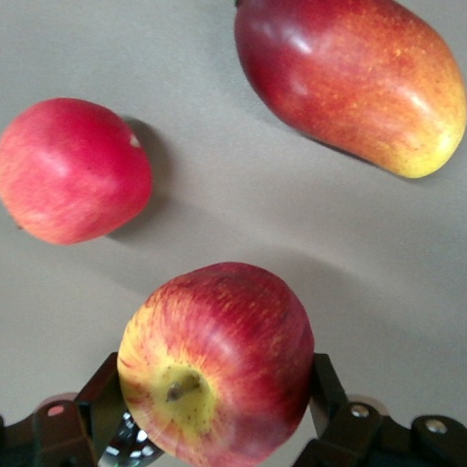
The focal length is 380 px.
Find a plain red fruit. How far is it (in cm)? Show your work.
Location: (72, 169)
Edges: (29, 107), (109, 233)
Size in pixels = √((109 - 29)² + (233 - 107)²) = 149 px
True size ≈ 7.3 cm
Distance from the camera = focal length × true size / size in pixels = 380 × 7.3 / 149 = 18.6 cm
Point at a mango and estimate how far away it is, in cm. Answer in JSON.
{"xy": [351, 83], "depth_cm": 15.5}
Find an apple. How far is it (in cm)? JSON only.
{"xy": [215, 375], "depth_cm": 12.2}
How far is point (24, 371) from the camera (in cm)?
29.8
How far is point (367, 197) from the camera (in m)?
0.214
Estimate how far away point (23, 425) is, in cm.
11.1
